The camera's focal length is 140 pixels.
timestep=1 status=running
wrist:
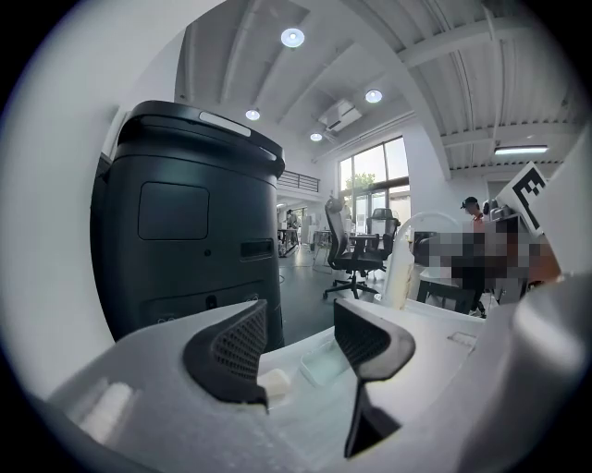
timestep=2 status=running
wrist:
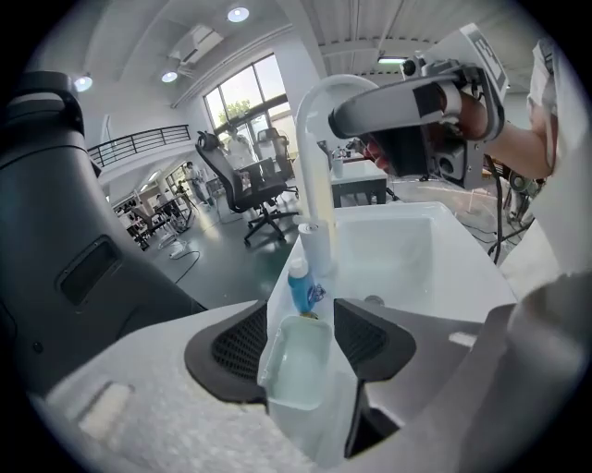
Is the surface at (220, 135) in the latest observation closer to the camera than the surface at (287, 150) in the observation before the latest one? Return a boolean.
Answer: True
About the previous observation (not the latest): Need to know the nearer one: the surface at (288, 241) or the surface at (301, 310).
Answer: The surface at (301, 310)
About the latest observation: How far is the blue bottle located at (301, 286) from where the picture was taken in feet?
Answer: 0.6 feet
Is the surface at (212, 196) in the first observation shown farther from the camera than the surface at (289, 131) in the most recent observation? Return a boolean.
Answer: False
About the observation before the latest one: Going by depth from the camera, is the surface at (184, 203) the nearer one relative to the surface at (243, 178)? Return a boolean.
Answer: True
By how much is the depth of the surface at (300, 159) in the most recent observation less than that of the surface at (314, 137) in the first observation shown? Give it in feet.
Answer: 16.4 feet
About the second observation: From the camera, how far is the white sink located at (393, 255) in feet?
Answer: 1.3 feet
